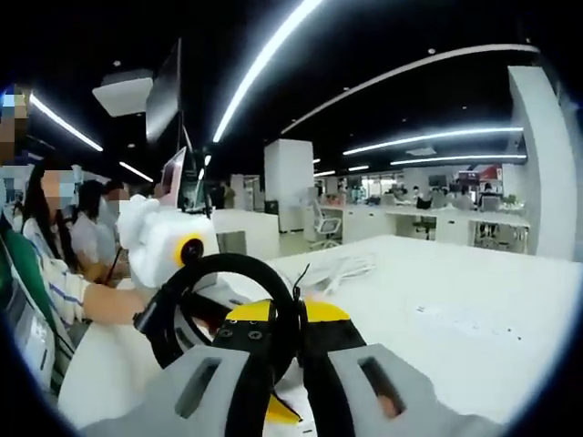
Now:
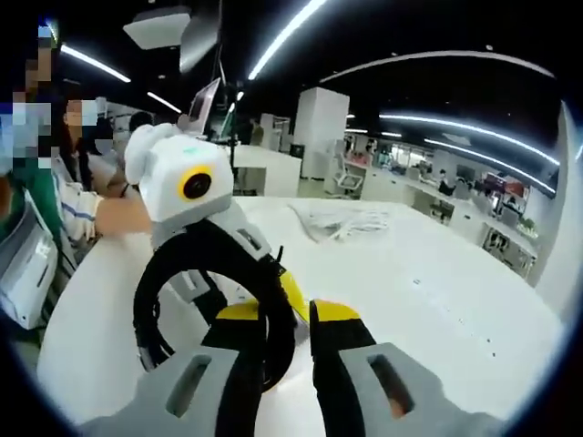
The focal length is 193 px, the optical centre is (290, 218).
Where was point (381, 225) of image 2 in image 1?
[369, 266]
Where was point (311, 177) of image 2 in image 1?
[291, 230]
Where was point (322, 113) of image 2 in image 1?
[289, 163]
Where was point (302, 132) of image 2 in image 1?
[273, 187]
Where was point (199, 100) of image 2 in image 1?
[169, 169]
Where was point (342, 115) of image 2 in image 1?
[309, 161]
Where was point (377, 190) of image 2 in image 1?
[357, 228]
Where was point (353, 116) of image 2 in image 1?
[319, 159]
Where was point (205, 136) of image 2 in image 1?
[179, 207]
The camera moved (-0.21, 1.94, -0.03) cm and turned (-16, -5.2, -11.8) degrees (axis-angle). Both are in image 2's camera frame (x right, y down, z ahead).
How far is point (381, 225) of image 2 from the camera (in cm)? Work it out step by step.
Match in image 1: (369, 266)
Lens distortion: too large to triangulate
Depth ≈ 47.6 cm
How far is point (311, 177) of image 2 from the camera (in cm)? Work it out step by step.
Match in image 1: (291, 230)
Lens distortion: small
Corrected for the turn = (291, 230) rotated by (16, 5.2, 11.8) degrees = (312, 178)
Shift in x = 312 - 311 = 1 px, too small to triangulate
Depth ≈ 406.0 cm
